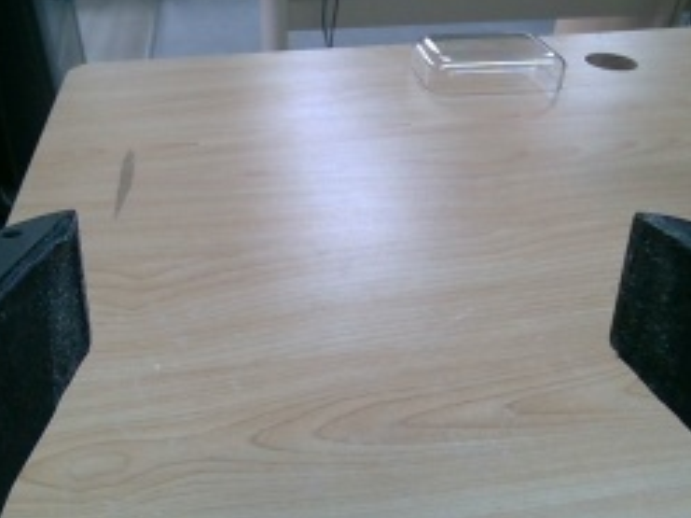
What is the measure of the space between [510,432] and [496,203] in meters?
0.180

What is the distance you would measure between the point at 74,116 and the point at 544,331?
0.416 m

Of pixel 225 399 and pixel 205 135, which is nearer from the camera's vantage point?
pixel 225 399

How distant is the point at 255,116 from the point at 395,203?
17.0 centimetres

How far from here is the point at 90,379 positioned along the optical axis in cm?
28.4

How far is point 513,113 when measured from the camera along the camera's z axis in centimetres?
51.6

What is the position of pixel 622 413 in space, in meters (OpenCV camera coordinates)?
(0.121, 0.067, 0.283)

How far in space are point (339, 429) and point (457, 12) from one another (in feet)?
5.081

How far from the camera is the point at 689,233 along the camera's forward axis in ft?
0.302

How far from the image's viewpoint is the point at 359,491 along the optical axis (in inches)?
9.74

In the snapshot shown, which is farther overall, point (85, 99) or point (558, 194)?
point (85, 99)

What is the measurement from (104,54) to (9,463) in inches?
100.24

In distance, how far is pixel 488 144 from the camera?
475mm

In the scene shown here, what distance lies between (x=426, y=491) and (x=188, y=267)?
0.183m

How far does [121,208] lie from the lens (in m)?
0.398

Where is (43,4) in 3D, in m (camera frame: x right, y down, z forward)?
(-0.778, -0.657, 1.465)

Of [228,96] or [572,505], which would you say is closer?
[572,505]

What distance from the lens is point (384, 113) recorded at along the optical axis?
0.513 m

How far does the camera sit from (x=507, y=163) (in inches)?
17.82

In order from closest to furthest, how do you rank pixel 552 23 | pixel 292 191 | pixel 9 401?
pixel 9 401, pixel 292 191, pixel 552 23

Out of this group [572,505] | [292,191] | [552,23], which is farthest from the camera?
[552,23]

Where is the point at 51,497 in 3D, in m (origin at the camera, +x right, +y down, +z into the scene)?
(-0.118, 0.096, 0.238)

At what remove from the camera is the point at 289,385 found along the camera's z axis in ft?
0.944
